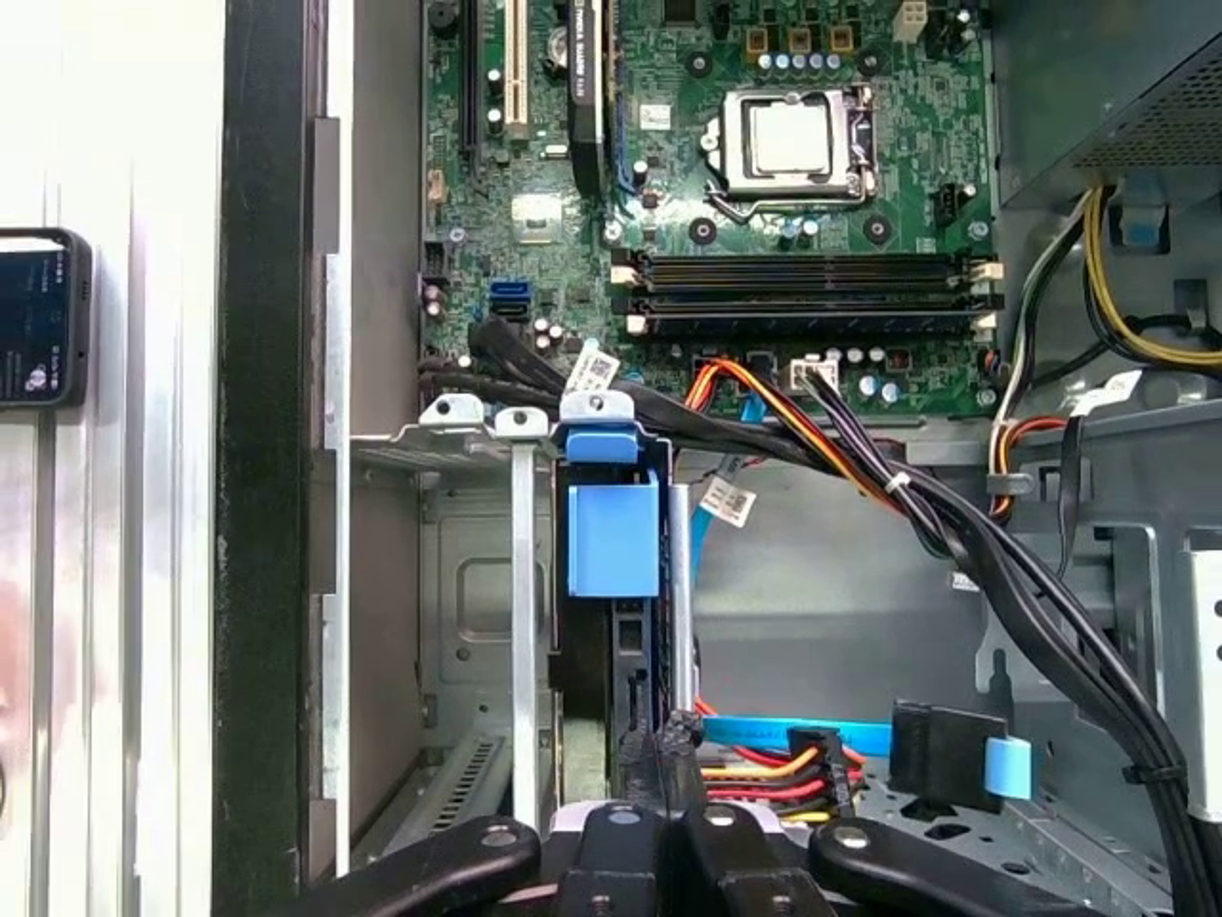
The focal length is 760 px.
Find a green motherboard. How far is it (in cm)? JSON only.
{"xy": [506, 214], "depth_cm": 32.6}
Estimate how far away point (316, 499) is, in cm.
16.6
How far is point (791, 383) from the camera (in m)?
0.301
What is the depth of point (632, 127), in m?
0.329
